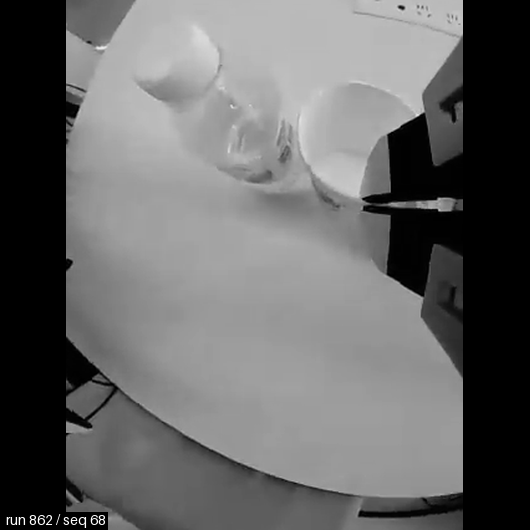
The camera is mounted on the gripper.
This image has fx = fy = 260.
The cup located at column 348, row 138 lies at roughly 11.1 cm from the camera.
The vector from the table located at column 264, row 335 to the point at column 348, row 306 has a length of 8.3 cm.
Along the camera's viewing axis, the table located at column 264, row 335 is 25.0 cm out.
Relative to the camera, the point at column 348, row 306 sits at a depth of 22.4 cm.
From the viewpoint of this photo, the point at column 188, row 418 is 29.0 cm away.
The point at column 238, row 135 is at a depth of 10.9 cm.
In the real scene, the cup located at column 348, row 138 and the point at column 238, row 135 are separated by 5.4 cm, point to point.
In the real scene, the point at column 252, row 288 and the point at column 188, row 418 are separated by 20.4 cm, point to point.
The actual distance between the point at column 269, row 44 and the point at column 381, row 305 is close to 29.9 cm.
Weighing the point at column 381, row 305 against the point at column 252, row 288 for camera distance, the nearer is the point at column 381, row 305.
